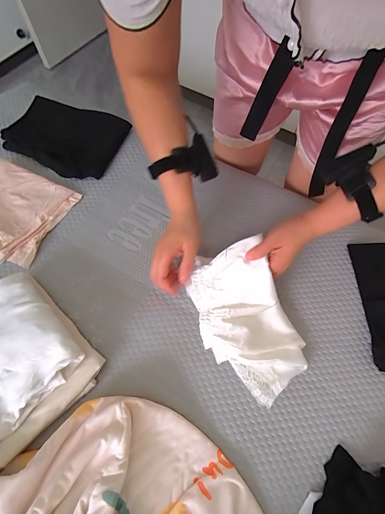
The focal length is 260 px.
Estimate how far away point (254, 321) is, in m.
0.365
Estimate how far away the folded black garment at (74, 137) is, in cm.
62.7
